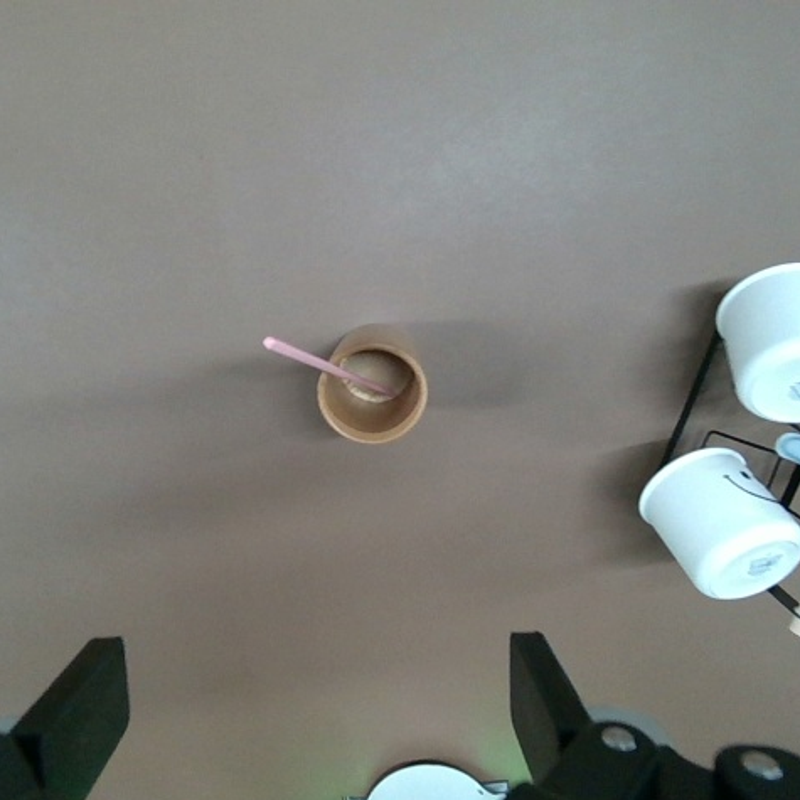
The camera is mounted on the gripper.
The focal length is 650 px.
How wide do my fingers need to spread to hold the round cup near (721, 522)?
0.115 metres
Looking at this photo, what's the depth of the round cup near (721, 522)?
0.478 metres
